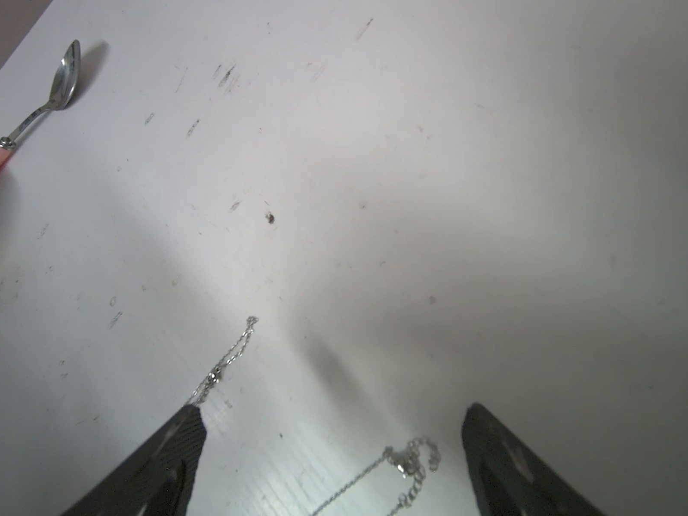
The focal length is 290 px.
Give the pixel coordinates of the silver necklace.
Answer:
[230, 357]

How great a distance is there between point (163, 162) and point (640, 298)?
244 millimetres

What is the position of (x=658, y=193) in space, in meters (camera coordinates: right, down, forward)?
(0.118, -0.023, 0.114)

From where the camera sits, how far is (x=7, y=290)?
19.3cm

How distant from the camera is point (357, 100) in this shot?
153 millimetres

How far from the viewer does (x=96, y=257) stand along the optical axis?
0.583ft

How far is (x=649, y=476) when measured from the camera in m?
0.099

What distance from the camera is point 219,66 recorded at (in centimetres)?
18.4

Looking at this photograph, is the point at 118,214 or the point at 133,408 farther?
the point at 118,214

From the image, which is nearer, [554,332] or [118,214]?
[554,332]

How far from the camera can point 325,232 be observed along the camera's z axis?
14.3 cm

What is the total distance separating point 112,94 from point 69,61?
1.82 inches

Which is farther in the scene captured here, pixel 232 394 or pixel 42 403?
pixel 42 403

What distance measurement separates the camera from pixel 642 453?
10.1 centimetres

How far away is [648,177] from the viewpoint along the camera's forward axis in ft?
0.379

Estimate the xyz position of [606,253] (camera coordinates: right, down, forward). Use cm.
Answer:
(9.9, -0.2, 11.4)

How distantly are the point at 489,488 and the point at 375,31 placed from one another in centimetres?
19.4

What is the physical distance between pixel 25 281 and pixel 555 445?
1.019 ft
